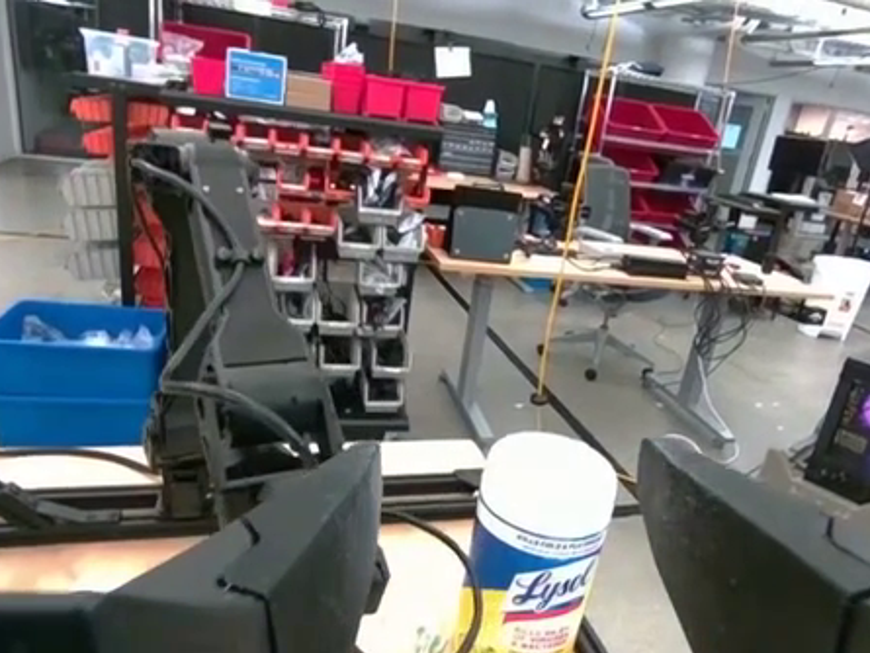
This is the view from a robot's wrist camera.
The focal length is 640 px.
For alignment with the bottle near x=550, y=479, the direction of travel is right.
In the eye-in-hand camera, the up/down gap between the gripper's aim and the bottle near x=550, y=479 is 8.0 inches down.
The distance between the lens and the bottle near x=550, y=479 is 19.1 inches.
